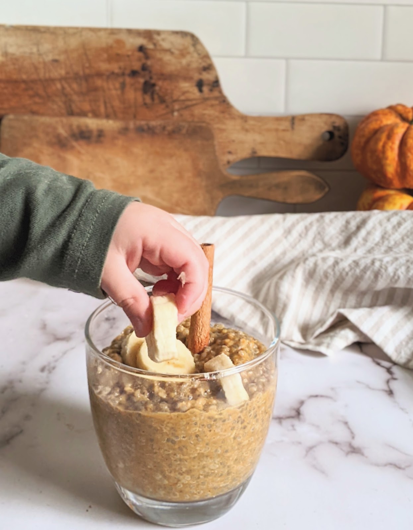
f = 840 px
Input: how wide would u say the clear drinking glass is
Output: 76 millimetres
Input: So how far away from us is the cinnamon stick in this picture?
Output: 369 millimetres
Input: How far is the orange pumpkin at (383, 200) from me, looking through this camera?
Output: 690 millimetres
